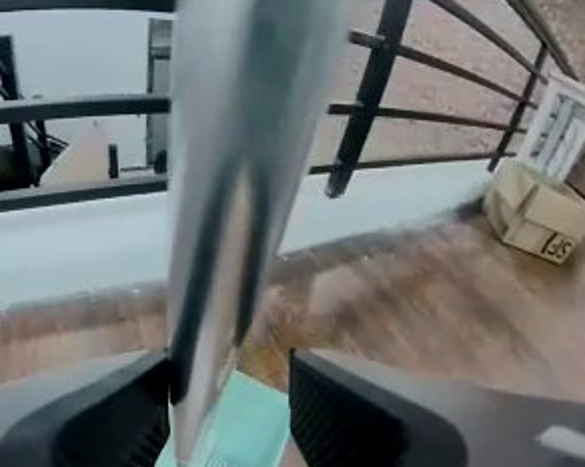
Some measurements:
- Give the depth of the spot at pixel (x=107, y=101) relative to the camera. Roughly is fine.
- About 40cm.
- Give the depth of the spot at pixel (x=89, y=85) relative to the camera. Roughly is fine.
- About 391cm.
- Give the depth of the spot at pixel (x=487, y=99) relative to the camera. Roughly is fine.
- About 274cm.
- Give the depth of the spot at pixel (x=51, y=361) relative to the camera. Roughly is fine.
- About 39cm.
